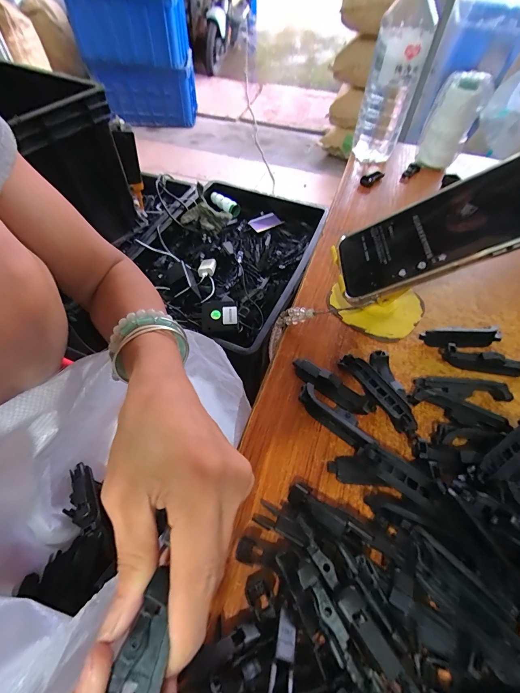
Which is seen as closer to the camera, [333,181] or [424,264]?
[424,264]

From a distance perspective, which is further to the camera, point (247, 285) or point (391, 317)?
point (247, 285)

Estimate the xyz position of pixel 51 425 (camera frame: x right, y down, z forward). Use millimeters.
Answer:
(-176, 67, 266)

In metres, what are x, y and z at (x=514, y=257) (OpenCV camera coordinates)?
(0.293, -0.102, 0.363)

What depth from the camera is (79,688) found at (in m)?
0.11

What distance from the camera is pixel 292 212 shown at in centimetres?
97.9

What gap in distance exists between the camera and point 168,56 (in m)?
1.79

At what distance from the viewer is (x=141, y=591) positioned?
0.13 m

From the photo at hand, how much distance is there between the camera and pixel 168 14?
167.2 cm

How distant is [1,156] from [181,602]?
0.826 ft

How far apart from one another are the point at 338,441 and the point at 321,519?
61 mm

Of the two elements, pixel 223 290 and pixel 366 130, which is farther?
pixel 223 290

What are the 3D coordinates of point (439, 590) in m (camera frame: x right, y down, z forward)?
(0.099, 0.135, 0.175)

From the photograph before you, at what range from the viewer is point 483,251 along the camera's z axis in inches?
8.89

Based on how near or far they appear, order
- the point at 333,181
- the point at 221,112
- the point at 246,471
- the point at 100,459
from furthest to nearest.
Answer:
the point at 221,112
the point at 333,181
the point at 100,459
the point at 246,471

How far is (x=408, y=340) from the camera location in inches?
12.11

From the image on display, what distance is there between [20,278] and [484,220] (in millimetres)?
317

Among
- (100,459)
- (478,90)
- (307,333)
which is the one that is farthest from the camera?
(478,90)

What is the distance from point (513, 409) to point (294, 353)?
0.19m

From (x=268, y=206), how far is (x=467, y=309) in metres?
0.79

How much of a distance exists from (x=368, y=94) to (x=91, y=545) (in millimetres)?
687

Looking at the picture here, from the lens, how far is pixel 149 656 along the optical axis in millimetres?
121

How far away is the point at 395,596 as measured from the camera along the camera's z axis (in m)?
0.18
